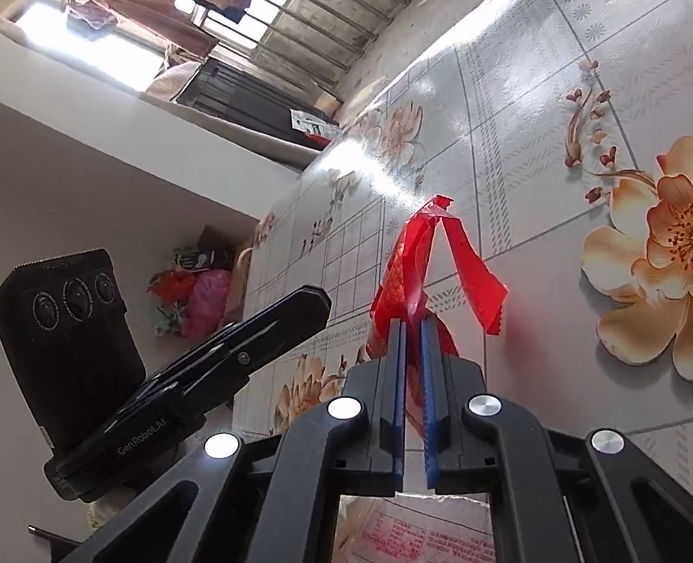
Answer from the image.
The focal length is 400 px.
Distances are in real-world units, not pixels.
The distance from the spot at (648,253) to the spot at (151,26) is 203.5 cm.
Of the pair the spot at (206,98) and the spot at (690,402), the one farther out is the spot at (206,98).
Along the camera's viewing axis, the spot at (648,253) is 12.3 cm out.
The z-distance from the camera to the spot at (256,334) is 16.0 cm.
From the spot at (70,295) to the spot at (206,98) it is 162.2 cm.
From the viewpoint of this photo, the spot at (164,404) is 12.7 cm away.
